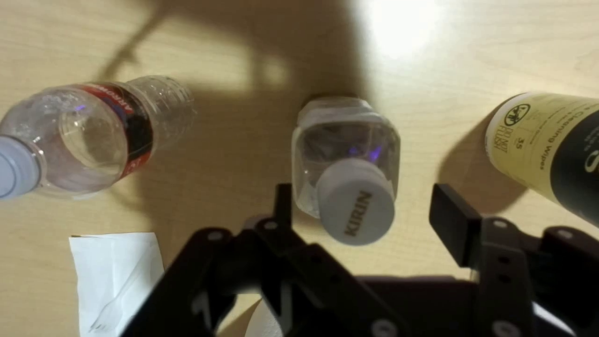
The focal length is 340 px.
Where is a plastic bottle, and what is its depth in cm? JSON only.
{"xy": [86, 130], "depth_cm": 18.3}
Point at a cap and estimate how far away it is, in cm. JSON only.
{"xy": [19, 165], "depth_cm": 15.0}
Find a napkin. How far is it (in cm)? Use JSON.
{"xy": [109, 253], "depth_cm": 38.6}
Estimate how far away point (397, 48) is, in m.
0.318
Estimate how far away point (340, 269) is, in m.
0.092
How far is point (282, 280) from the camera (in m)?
0.101
